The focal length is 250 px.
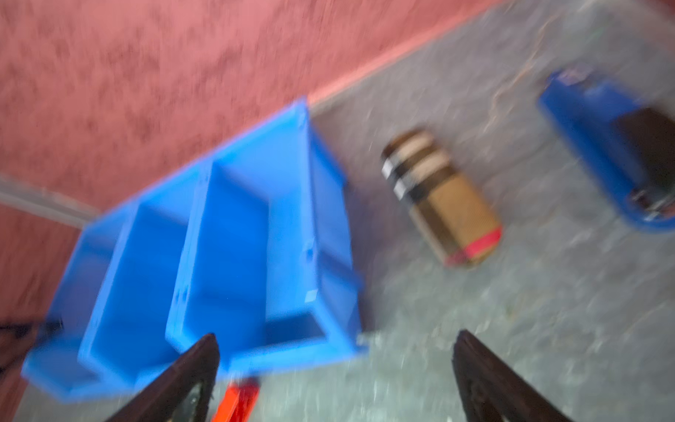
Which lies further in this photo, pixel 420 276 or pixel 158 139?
pixel 158 139

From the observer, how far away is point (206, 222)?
281 mm

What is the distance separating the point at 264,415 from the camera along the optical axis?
0.273 meters

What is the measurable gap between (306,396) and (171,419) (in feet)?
0.744

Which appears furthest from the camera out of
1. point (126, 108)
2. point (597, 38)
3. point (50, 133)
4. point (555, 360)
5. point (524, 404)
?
point (50, 133)

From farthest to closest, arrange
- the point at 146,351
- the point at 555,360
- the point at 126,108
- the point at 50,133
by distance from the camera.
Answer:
the point at 50,133, the point at 126,108, the point at 146,351, the point at 555,360

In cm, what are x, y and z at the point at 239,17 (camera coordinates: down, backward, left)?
(-26.6, -35.6, 14.4)

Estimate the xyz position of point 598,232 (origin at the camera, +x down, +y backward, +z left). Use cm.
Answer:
(1.6, -20.9, -21.5)

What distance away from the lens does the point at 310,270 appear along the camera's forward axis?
183 mm

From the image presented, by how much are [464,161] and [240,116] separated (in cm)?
42.4

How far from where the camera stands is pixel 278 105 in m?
0.487

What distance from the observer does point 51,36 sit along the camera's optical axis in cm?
35.1

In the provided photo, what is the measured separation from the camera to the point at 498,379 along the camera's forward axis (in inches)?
2.82

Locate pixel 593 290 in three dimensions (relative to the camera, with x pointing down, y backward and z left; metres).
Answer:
(0.057, -0.198, -0.198)

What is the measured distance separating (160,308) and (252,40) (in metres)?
0.400

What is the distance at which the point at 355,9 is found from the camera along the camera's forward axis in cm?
36.5

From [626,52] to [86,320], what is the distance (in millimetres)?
765

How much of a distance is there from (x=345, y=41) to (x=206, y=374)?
1.467 feet

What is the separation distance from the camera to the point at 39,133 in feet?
1.598

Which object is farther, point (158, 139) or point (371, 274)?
point (158, 139)

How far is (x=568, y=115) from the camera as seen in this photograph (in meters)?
0.239

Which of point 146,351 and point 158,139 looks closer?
point 146,351

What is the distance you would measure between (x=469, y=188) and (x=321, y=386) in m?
0.236
